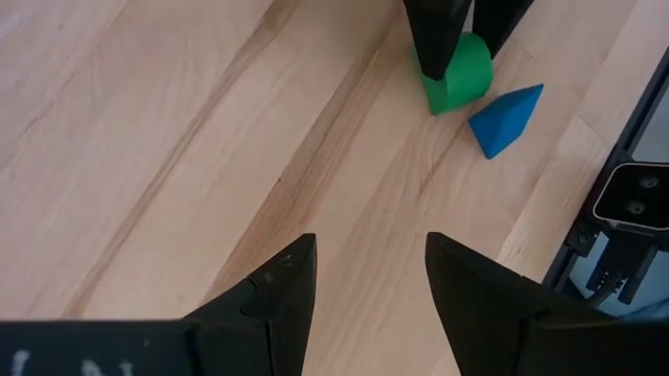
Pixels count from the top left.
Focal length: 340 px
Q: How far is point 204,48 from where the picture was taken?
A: 0.150m
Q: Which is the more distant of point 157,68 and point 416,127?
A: Point 416,127
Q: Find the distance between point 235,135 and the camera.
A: 0.157m
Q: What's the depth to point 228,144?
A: 0.156m
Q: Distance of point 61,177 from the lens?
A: 0.138m
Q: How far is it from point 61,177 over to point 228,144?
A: 0.068m
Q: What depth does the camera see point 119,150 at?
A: 0.143m
